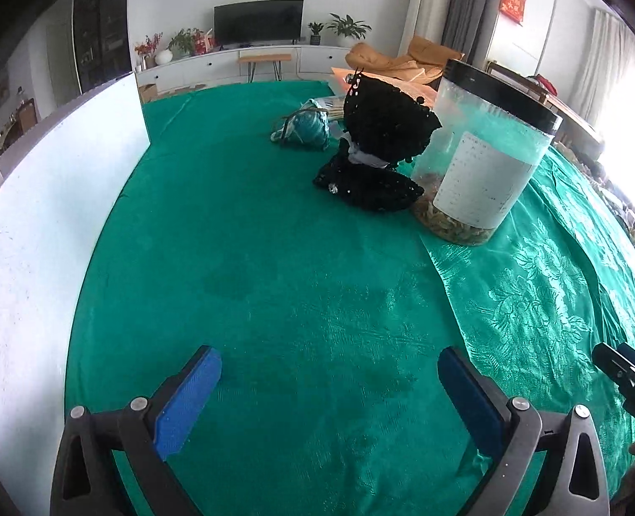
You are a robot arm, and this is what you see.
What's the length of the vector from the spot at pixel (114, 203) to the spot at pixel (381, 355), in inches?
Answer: Around 9.8 inches.
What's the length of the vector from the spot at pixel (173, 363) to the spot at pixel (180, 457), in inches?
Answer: Around 1.9 inches.
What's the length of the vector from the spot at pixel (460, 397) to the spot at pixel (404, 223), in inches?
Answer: Around 4.9 inches.
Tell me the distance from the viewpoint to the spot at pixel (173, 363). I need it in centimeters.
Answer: Estimated at 10.7 centimeters.
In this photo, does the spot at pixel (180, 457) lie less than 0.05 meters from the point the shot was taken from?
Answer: no
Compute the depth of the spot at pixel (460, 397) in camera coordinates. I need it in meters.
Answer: Approximately 0.079 meters.
